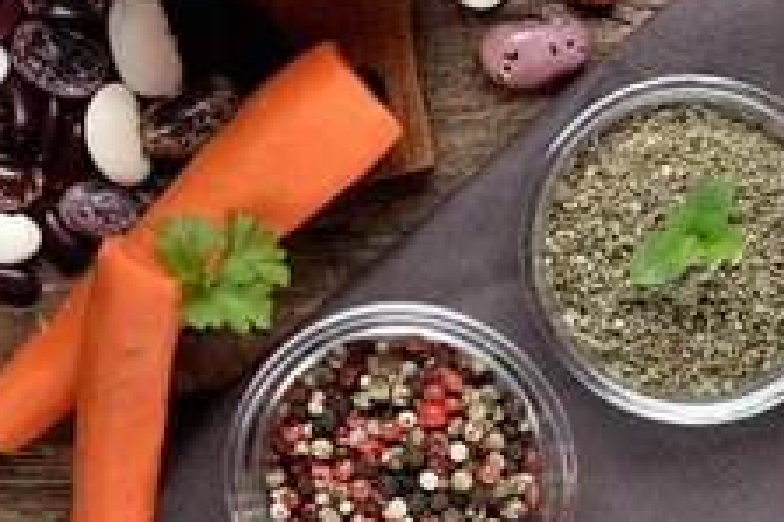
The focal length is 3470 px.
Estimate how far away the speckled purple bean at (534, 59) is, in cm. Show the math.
Opposite edges: (478, 54), (590, 54)
Actual size ≈ 2.6 cm
Size in the image = 590 − 478 = 112 px
Depth = focal length × actual size / size in the image = 3470 × 2.6 / 112 = 80.6 cm
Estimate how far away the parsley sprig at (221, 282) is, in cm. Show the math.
Opposite edges: (157, 256), (287, 256)
Actual size ≈ 2.9 cm
Size in the image = 287 − 157 = 130 px
Depth = focal length × actual size / size in the image = 3470 × 2.9 / 130 = 77.4 cm
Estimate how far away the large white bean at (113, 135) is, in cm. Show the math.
Opposite edges: (109, 83), (129, 188)
Actual size ≈ 2.4 cm
Size in the image = √((129 − 109)² + (188 − 83)²) = 107 px
Depth = focal length × actual size / size in the image = 3470 × 2.4 / 107 = 77.8 cm
